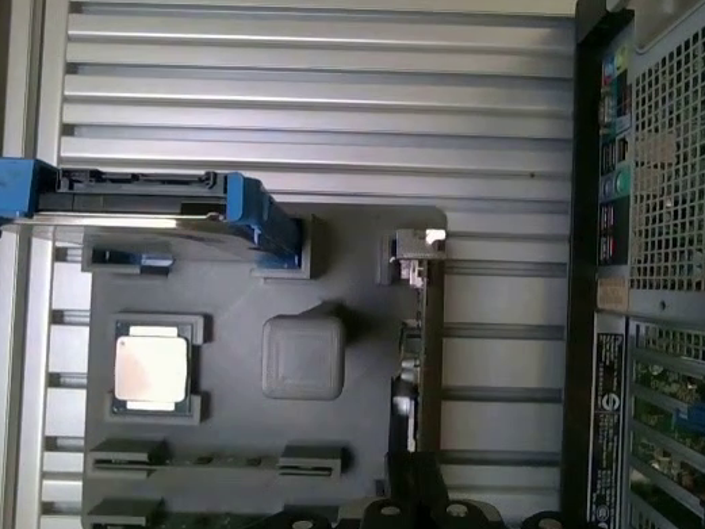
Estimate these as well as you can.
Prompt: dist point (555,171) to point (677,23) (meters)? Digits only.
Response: 0.113

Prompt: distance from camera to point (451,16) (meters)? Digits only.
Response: 0.340

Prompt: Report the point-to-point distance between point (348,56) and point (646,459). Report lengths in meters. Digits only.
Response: 0.298

